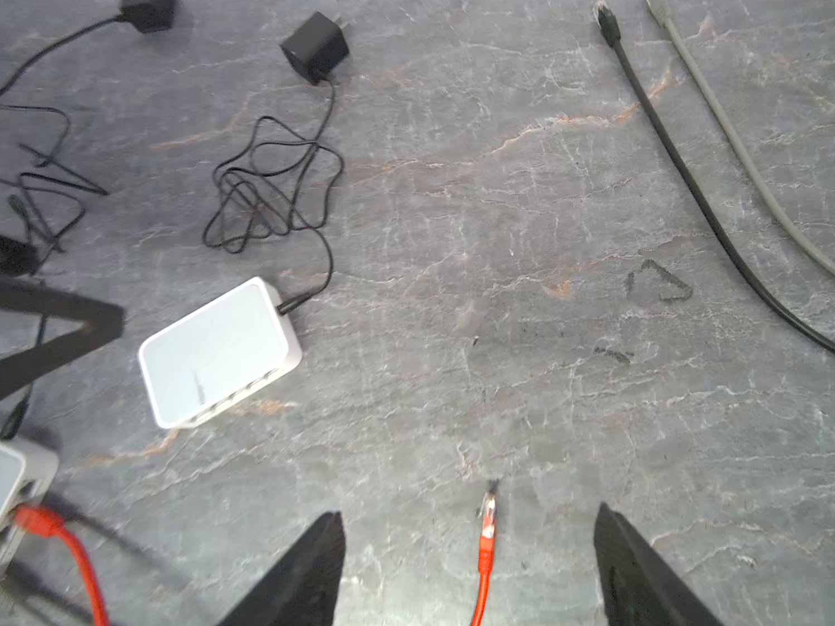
object width the black plug @ (316, 48) (cm)	5.5
